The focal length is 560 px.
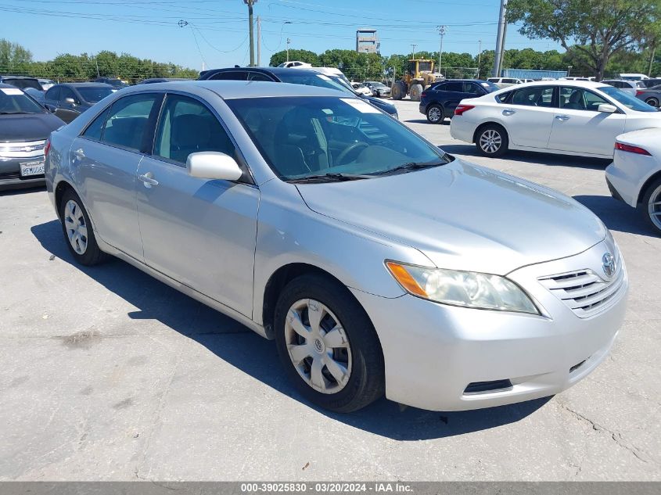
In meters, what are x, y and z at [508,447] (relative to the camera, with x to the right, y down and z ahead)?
(0.86, 0.96, 2.69)

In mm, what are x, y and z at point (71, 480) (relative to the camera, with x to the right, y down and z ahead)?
(-1141, 1027, 2465)

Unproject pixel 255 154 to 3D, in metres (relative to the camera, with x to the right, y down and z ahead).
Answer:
(-0.43, -0.53, 3.21)

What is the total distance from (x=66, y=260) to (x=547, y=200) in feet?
14.1

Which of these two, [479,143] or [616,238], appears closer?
[616,238]

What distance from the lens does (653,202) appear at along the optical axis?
6.05 m

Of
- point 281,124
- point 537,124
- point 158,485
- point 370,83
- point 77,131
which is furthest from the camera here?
point 370,83

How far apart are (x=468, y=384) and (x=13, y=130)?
7.88 meters

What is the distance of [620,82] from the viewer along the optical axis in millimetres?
28891

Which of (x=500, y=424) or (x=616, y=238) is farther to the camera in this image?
(x=616, y=238)

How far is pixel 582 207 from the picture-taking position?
11.2 feet

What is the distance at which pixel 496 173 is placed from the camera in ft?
12.8

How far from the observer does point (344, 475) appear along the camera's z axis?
8.21 ft

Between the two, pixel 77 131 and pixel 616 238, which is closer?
pixel 77 131

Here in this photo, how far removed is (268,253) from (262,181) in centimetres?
43

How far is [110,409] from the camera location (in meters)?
2.98

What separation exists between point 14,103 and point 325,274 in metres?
8.44

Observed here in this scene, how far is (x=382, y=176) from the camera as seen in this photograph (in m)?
3.34

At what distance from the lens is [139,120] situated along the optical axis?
13.5ft

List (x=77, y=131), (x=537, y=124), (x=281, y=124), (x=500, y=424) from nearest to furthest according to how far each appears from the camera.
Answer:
(x=500, y=424) → (x=281, y=124) → (x=77, y=131) → (x=537, y=124)

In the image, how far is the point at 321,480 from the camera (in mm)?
2469

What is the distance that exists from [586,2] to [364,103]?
40069 millimetres

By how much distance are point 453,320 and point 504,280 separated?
0.30m
